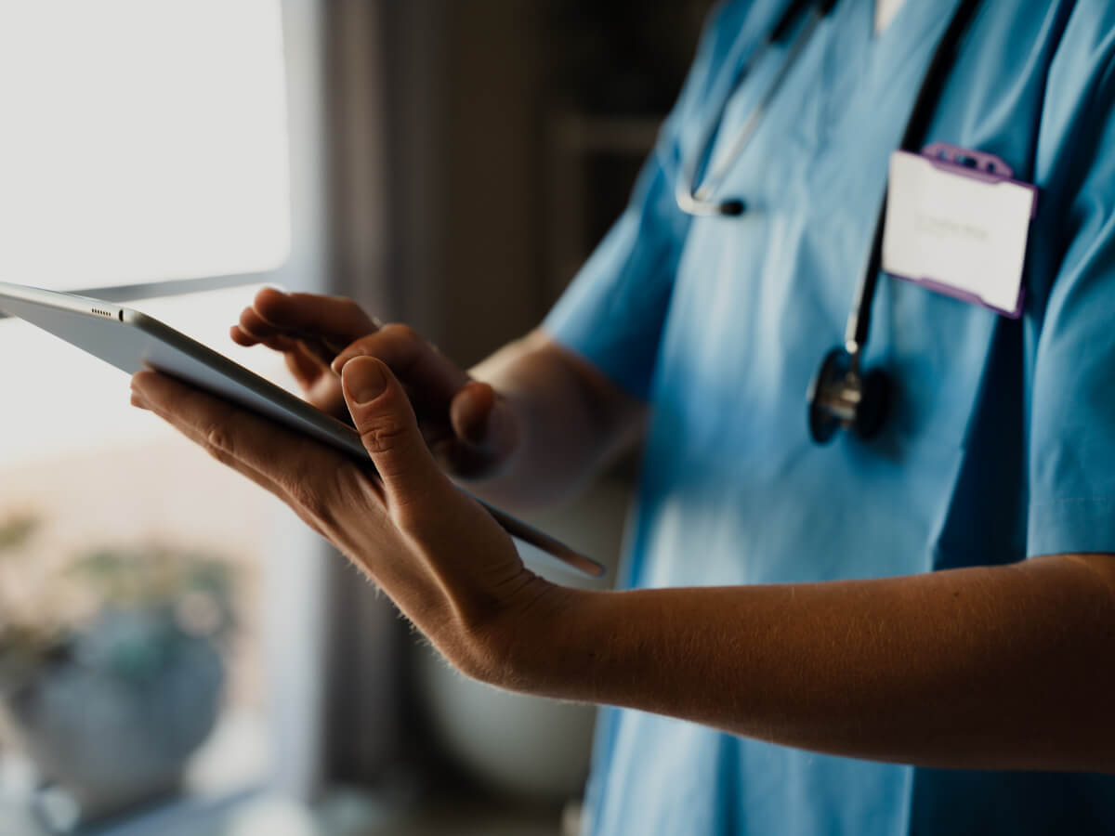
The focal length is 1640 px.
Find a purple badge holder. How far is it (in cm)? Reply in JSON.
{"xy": [981, 174], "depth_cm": 78.3}
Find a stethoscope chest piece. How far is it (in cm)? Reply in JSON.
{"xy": [846, 398], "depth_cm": 81.8}
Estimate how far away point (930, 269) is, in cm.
80.6
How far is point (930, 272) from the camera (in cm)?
80.6
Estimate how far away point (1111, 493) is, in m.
0.71
